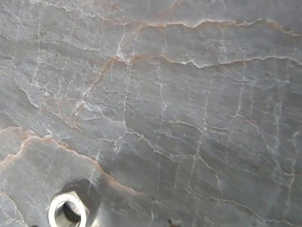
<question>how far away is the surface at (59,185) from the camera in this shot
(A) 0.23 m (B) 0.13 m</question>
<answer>B</answer>
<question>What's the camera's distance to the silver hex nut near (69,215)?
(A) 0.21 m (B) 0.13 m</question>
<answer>B</answer>
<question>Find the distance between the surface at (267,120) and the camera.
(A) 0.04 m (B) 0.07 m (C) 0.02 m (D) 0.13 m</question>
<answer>D</answer>
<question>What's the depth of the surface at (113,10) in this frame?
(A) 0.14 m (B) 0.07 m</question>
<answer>A</answer>
